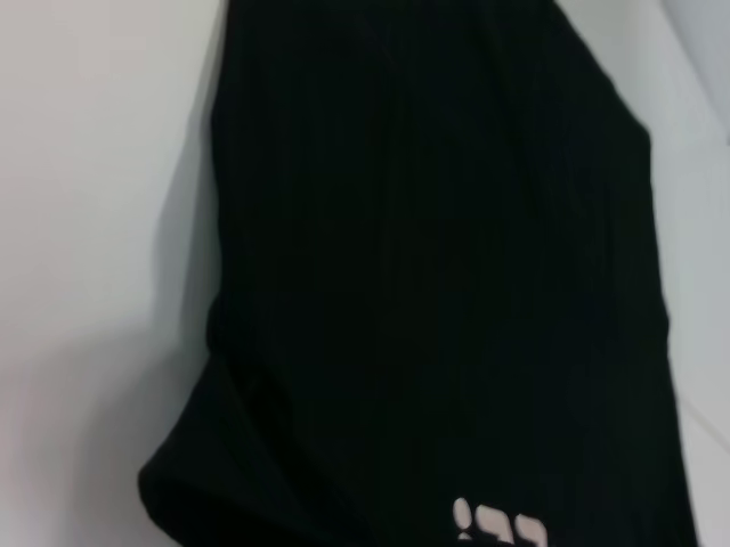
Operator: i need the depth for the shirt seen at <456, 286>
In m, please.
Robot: 0.38
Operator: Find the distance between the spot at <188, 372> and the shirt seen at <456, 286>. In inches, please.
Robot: 7
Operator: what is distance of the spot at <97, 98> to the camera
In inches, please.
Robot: 9
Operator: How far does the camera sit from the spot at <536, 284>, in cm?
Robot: 46
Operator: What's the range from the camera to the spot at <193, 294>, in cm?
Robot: 25
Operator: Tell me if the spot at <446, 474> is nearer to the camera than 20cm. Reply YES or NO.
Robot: NO
